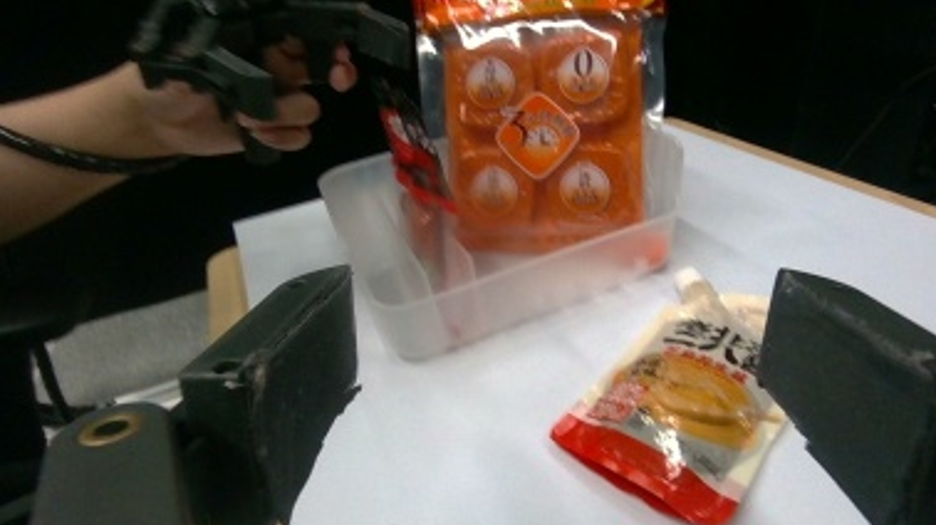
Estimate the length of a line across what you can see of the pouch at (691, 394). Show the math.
Physical size: about 8.6 cm
Edge pixels: (628, 357), (773, 443)
Size in pixels = sqrt((773 - 628)^2 + (443 - 357)^2) = 169 px
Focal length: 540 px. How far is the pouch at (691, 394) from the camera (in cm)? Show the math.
Depth = focal length * physical size / size in pixels = 540 * 8.6 / 169 = 27.5 cm
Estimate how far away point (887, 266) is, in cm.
37.5
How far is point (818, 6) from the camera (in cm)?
133.5
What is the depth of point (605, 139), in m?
0.39
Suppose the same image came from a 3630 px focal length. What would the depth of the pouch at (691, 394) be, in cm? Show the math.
Depth = focal length * physical size / size in pixels = 3630 * 8.6 / 169 = 184.7 cm
